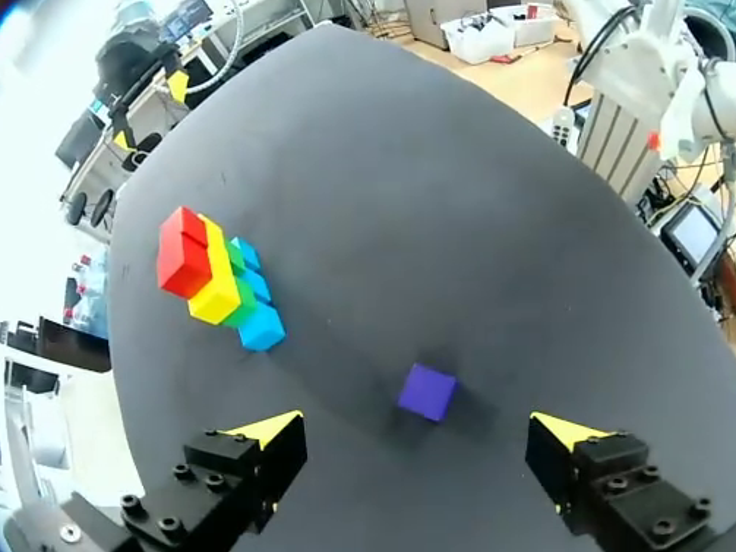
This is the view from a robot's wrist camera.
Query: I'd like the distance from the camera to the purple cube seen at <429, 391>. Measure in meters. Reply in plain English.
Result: In camera coordinates, the purple cube seen at <429, 391> has a depth of 0.185 m.
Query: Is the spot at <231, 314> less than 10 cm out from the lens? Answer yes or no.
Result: No.
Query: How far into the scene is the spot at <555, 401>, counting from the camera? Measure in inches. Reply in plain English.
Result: In camera coordinates, the spot at <555, 401> has a depth of 7.0 in.
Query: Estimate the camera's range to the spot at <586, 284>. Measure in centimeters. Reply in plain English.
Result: Along the camera's viewing axis, the spot at <586, 284> is 20.1 cm out.
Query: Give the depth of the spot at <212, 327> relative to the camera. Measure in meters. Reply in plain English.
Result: Relative to the camera, the spot at <212, 327> sits at a depth of 0.306 m.
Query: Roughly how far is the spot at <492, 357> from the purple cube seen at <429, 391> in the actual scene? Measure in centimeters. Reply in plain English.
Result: The spot at <492, 357> and the purple cube seen at <429, 391> sit about 5.8 cm from each other.
